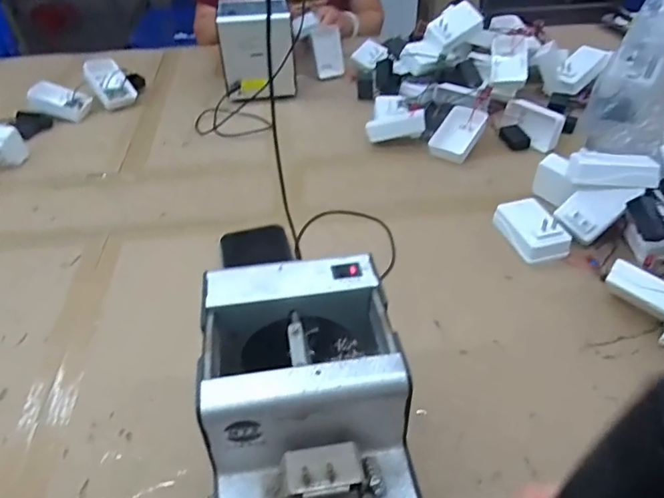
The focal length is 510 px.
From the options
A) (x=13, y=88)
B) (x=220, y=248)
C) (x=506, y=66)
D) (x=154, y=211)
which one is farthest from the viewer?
(x=13, y=88)

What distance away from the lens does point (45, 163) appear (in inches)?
30.67

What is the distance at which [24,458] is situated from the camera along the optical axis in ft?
1.36

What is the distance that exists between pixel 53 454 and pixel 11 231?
0.35 meters

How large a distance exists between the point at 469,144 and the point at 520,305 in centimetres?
30.7

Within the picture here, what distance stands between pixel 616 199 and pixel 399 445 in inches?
16.06

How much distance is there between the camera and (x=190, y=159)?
0.78 m

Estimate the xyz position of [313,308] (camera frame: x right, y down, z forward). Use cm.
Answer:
(-1.3, 4.3, 36.2)

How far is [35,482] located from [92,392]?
84 mm

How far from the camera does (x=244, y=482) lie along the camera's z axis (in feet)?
1.04

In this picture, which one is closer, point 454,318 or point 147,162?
point 454,318

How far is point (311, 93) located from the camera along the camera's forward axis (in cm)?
94.3

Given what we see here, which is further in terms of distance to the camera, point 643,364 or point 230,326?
point 643,364

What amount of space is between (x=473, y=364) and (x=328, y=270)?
0.644ft

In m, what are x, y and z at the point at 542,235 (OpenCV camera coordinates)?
(0.238, -0.015, 0.574)

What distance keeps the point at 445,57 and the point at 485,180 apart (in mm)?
277

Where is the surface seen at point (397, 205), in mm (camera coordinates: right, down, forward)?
(88, -58, 689)

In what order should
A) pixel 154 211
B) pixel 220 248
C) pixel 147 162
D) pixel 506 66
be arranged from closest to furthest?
pixel 220 248 → pixel 154 211 → pixel 147 162 → pixel 506 66

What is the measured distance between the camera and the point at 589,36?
1220 millimetres

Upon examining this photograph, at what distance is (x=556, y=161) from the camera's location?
0.64m

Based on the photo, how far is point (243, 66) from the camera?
0.89 metres

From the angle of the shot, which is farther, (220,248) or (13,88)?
(13,88)

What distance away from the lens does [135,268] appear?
589 mm
